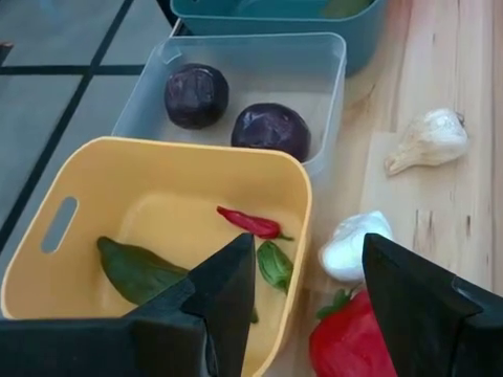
Prompt: In the photo, does the red tomato at pixel (353,339) need to be moved right or left to come in line with the stationary gripper?
Response: left

Prompt: Which direction in the image should the white garlic at pixel (353,246) move to be in line with the gripper? Say right or left.
Response: left

Prompt: From the white garlic at pixel (353,246), is the red tomato at pixel (353,339) down or up in the frame?
Response: down

Prompt: Moving 19 cm along the pointing direction, do the gripper's fingertips undershoot the white garlic at pixel (353,246)?
Response: no

Prompt: If the gripper were moved 11 cm forward, would its fingertips pass beyond the red tomato at pixel (353,339)?
Response: yes

